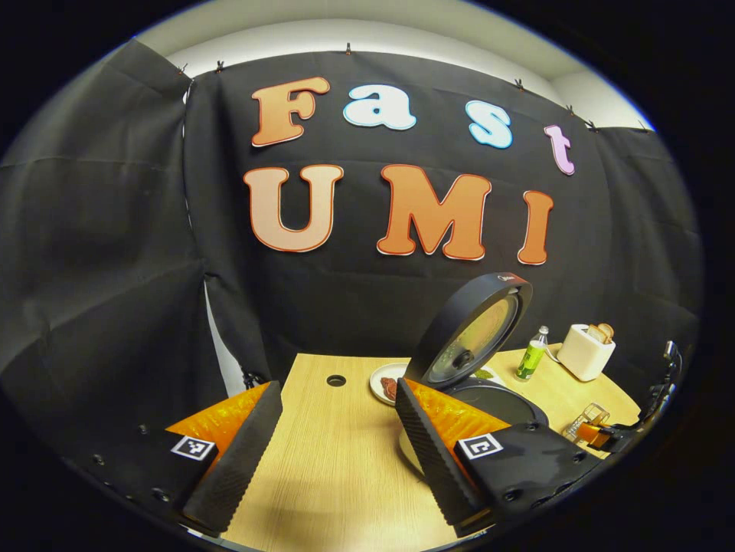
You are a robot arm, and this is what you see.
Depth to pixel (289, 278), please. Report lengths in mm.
Approx. 814 millimetres
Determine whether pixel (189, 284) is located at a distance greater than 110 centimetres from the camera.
No
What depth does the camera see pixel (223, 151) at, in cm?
Approx. 66.2 centimetres
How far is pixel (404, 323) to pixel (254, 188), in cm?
Approx. 72.6 centimetres
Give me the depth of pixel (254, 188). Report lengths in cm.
Approx. 69.3 centimetres
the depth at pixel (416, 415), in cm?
Approx. 10.4 centimetres
